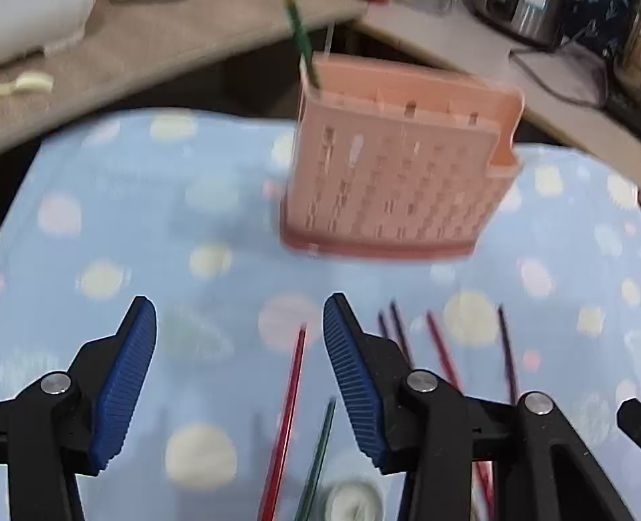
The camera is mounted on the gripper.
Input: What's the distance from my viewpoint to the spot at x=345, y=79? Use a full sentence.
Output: Relative to the camera, the spot at x=345, y=79 sits at a depth of 28.3 centimetres.
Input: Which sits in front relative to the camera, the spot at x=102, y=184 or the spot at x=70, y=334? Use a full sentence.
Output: Of the spot at x=70, y=334 and the spot at x=102, y=184, the one nearer the lens is the spot at x=70, y=334.
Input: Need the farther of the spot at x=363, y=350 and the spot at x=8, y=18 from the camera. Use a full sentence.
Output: For the spot at x=363, y=350 versus the spot at x=8, y=18, the deeper object is the spot at x=8, y=18.
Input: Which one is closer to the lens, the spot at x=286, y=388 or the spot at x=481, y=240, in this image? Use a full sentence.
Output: Checking the spot at x=286, y=388 against the spot at x=481, y=240, the one with less depth is the spot at x=286, y=388.
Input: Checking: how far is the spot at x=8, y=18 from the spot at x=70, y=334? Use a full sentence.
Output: Measured point to point, the spot at x=8, y=18 and the spot at x=70, y=334 are 35.9 centimetres apart.
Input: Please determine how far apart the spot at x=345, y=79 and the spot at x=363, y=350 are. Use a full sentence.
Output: Measured point to point, the spot at x=345, y=79 and the spot at x=363, y=350 are 24.0 centimetres apart.
